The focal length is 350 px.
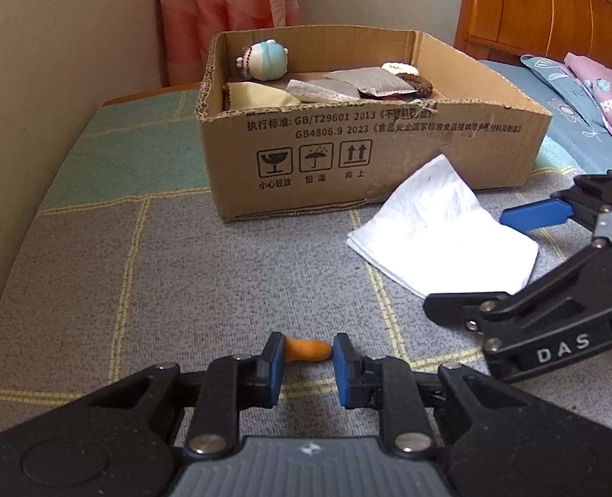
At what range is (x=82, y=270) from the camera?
196mm

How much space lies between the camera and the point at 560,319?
0.347 feet

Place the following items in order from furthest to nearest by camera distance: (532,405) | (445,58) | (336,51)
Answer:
(336,51), (445,58), (532,405)

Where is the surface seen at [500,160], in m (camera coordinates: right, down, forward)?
(0.145, -0.067, 0.228)

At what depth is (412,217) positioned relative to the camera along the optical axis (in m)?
0.217

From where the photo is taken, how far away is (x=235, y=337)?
17.1cm

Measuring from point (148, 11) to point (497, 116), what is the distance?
0.692 m

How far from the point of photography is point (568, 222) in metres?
0.238

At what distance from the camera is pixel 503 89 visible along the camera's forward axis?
0.827 ft

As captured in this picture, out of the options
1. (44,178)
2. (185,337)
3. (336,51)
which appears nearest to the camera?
(185,337)

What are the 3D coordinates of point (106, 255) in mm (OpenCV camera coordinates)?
(-132, 4, 205)

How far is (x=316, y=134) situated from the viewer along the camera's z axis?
18.8cm

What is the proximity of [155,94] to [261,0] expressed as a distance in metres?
0.455

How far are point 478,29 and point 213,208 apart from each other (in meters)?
1.141

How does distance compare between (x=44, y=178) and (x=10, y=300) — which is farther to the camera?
(x=44, y=178)

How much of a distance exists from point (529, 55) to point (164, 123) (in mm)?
1248

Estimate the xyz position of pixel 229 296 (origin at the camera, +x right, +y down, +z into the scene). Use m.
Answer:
(-0.042, 0.026, 0.188)

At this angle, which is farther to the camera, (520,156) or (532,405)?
(520,156)

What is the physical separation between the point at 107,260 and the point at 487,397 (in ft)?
0.720

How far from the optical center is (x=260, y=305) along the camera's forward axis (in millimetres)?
184

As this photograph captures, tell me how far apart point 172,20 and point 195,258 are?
68.6 cm

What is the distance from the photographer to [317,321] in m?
0.178
